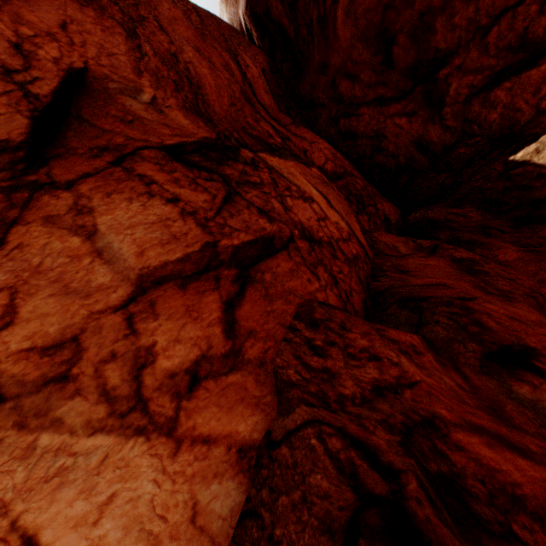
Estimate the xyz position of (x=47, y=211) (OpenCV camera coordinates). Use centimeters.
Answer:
(-240, -66, 290)

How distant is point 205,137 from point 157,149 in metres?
1.05

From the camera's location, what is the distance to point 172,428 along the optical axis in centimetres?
211

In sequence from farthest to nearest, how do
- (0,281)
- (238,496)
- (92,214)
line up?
(92,214) > (0,281) > (238,496)

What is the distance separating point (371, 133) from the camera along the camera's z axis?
9.55 metres

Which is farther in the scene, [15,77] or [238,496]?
[15,77]

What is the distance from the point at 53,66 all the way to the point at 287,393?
5.62 metres

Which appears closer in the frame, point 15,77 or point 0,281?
point 0,281

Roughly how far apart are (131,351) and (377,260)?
14.9ft

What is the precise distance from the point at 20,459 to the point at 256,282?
228 cm

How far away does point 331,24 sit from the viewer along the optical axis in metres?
8.32

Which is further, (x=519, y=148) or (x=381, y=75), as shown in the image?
(x=381, y=75)

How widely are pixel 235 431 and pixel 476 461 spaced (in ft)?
5.43

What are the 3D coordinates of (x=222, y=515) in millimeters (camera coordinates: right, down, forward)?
(-383, 1832, 2061)

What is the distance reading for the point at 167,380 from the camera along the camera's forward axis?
2273 mm

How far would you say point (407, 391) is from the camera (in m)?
2.13

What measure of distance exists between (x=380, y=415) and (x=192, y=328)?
1712 mm

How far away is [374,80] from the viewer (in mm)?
8398

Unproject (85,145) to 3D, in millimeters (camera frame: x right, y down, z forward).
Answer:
(-2476, -1686, 3609)

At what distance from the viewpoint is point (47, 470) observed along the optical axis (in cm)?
186

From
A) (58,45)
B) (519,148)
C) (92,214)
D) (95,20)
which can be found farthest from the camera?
(519,148)

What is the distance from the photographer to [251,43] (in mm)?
9703

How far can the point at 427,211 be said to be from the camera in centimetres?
761
